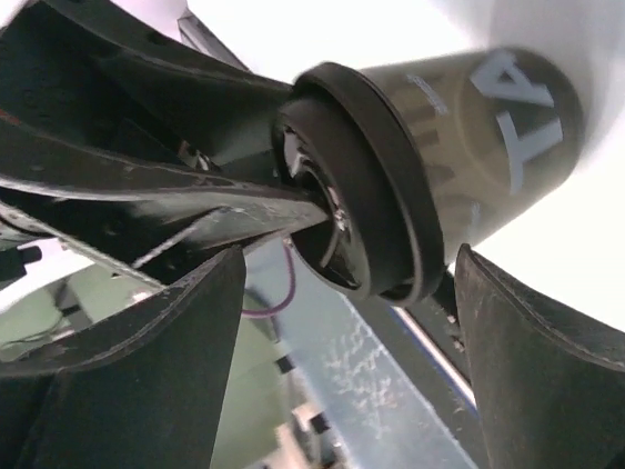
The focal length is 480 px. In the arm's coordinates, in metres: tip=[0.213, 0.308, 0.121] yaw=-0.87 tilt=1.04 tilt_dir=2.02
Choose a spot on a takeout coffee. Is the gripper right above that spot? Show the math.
Takeout coffee: at (479, 147)
Where the gripper would land: (358, 252)
Error right in the picture ≈ 0.001 m
Error up in the picture ≈ 0.026 m
Picture right, in the arm's axes = (cos(yaw), sin(yaw)) = (cos(-0.87), sin(-0.87)) = (0.645, -0.764)
Picture up, in the arm's axes = (-sin(yaw), cos(yaw)) = (0.764, 0.645)
Move = error right · picture right + error up · picture up = 0.001 · (0.645, -0.764) + 0.026 · (0.764, 0.645) = (0.021, 0.016) m
New position = tip + move = (0.213, 0.308) + (0.021, 0.016) = (0.234, 0.324) m
Length of the move = √(0.021² + 0.016²) = 0.026 m
Lined up (within 0.02 m)? 0.026 ≥ 0.02, so no
